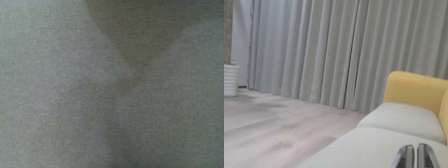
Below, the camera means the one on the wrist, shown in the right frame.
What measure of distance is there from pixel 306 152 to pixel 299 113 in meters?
1.170

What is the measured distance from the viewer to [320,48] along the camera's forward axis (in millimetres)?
3609

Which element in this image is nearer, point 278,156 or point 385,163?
point 385,163

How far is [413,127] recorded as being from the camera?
146.3cm

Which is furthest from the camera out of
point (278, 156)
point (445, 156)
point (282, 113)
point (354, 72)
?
point (354, 72)

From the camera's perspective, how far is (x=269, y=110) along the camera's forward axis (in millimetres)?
2864

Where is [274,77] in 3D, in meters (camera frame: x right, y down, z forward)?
(-0.787, -0.058, 3.822)

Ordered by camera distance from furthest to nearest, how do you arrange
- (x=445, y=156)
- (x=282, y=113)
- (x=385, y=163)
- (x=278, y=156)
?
1. (x=282, y=113)
2. (x=278, y=156)
3. (x=445, y=156)
4. (x=385, y=163)

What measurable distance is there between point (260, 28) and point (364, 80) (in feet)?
4.884

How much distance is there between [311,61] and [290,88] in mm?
451

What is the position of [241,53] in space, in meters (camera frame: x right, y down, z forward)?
(-1.140, -0.348, 3.761)

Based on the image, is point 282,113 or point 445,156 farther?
point 282,113

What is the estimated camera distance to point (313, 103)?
11.671ft

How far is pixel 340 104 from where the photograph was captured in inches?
139.27

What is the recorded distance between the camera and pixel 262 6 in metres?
3.833

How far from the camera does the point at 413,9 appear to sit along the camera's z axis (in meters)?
3.225

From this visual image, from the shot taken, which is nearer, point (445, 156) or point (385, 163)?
point (385, 163)

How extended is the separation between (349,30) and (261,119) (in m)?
1.643

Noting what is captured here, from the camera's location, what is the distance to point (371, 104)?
134.37 inches

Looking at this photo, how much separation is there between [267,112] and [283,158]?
117.6cm

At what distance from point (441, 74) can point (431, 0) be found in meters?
0.896

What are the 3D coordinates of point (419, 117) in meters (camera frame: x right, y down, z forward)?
(0.593, 0.228, 1.797)

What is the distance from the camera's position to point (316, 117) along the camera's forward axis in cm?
281.0
